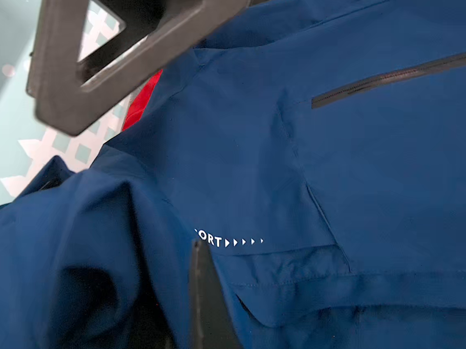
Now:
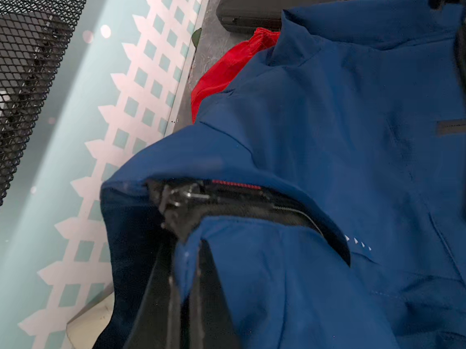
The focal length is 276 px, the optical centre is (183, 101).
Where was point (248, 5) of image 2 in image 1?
hidden
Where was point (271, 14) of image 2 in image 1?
hidden
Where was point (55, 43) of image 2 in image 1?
out of view
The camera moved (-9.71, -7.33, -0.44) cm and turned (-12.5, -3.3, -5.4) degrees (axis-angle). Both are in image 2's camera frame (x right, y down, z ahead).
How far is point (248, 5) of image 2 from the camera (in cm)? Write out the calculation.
Same point in image 1: hidden, so can't triangulate
Estimated depth ~ 50.0 cm
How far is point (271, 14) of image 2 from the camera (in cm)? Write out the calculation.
Same point in image 1: hidden, so can't triangulate
Estimated depth ~ 46.7 cm
